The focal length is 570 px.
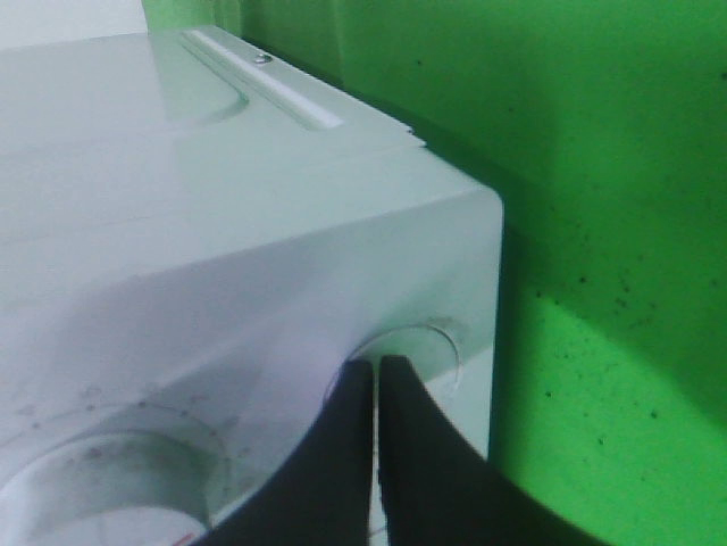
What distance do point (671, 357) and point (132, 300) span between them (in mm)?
98

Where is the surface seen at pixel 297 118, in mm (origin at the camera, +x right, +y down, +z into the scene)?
(-19, -39, 165)

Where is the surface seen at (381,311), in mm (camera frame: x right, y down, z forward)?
(3, 12, 115)

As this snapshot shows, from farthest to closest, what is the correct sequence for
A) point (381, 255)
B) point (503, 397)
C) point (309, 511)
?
point (503, 397) → point (381, 255) → point (309, 511)

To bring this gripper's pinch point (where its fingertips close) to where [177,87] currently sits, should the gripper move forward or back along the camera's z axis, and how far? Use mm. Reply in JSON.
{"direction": "forward", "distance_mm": 69}

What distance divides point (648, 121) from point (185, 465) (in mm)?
104

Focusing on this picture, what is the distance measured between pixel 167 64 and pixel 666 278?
188mm

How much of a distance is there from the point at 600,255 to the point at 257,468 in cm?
8.3

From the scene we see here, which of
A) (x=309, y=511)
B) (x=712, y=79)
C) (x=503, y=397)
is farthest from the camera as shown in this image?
(x=503, y=397)

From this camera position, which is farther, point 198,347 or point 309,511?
point 198,347

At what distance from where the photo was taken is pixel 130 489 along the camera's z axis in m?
0.095

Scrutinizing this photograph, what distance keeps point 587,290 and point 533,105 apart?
0.141 feet

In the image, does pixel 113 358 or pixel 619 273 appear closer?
pixel 113 358

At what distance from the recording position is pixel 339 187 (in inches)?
4.77

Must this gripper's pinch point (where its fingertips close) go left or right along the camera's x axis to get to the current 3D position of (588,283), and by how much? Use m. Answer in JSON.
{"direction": "right", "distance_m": 0.048}

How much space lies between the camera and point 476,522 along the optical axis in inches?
2.54

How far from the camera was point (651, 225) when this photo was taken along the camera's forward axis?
10.6cm

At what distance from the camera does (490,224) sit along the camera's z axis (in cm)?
12.0

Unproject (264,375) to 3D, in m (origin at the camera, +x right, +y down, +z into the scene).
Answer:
(-0.019, 0.024, 0.109)

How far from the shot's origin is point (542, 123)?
0.127m

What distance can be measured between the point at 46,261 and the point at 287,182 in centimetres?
4.9

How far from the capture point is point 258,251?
0.328 feet

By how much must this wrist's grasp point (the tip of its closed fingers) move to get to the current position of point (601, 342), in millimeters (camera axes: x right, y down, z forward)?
(51, -12, 3)

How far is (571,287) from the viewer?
128 mm

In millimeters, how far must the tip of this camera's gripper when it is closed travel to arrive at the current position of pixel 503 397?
59

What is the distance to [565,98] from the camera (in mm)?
120

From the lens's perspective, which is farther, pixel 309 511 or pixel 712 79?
pixel 712 79
